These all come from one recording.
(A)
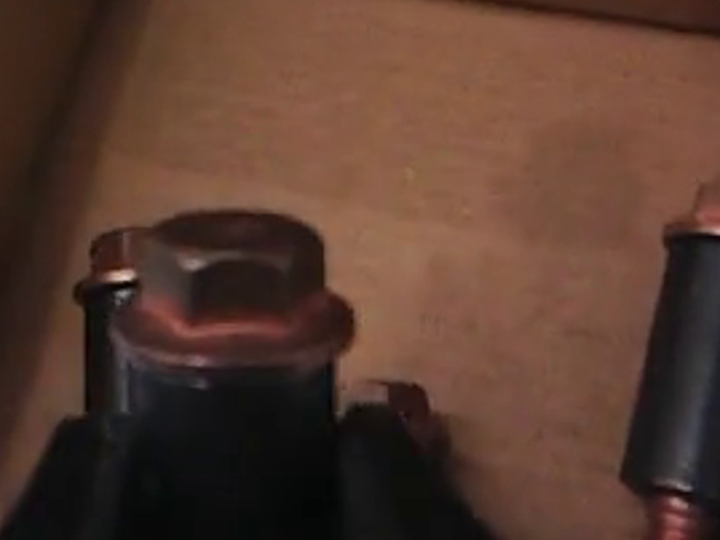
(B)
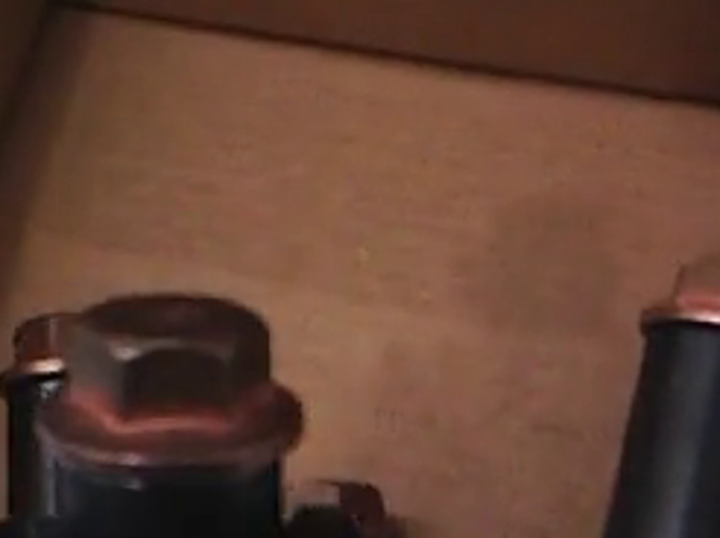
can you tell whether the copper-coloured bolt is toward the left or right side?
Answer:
left
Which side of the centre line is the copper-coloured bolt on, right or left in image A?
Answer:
left
